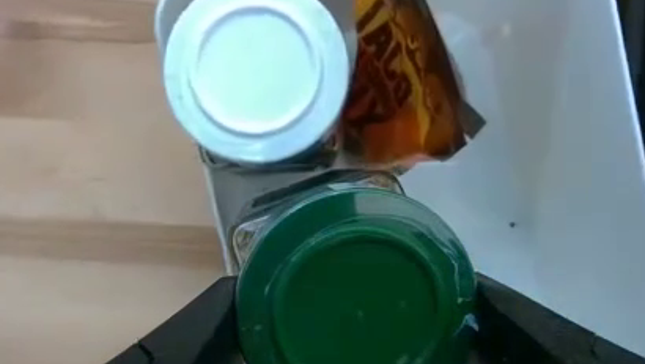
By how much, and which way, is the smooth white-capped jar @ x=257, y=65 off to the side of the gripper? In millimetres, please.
Around 24 millimetres left.
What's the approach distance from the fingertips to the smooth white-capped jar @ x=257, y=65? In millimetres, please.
30 millimetres.
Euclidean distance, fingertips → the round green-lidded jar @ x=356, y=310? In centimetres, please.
The gap is 2.0 centimetres.
